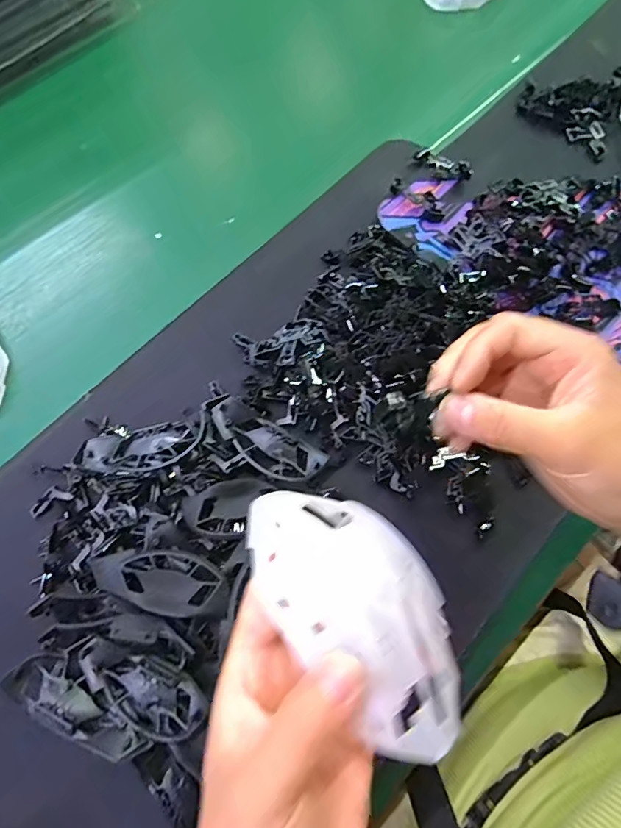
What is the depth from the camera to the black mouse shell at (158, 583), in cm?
28.2
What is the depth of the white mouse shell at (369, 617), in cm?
18.7
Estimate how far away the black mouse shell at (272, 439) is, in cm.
31.2
